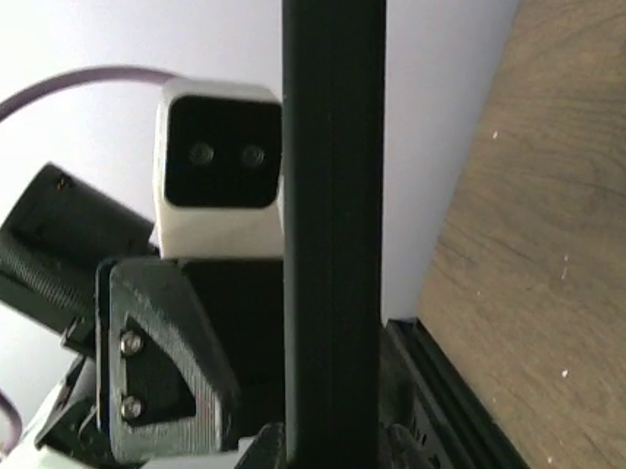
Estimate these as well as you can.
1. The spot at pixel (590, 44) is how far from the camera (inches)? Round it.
17
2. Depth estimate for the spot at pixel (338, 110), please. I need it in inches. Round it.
3
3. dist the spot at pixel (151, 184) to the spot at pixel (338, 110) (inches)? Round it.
23
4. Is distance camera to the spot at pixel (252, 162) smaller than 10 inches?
yes
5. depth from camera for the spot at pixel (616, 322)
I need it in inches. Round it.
13
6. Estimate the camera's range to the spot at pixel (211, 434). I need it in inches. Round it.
6
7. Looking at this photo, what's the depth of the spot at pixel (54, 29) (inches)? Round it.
23
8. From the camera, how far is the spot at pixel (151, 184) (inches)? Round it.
25
